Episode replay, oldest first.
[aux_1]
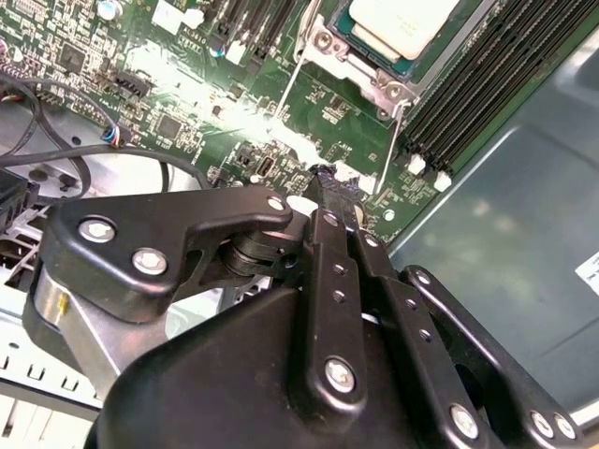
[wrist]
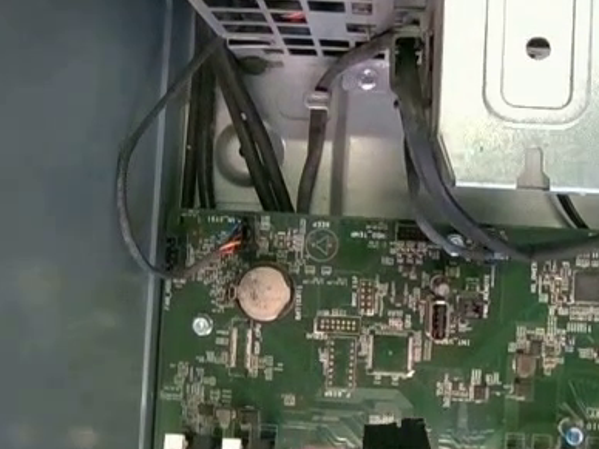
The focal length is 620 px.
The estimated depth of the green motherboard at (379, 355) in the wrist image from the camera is 23.3 cm.
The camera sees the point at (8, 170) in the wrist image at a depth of 13.9 cm.
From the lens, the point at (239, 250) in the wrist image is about 23.8 cm away.
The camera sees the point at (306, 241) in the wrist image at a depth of 23.6 cm.
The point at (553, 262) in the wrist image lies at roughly 22.5 cm from the camera.
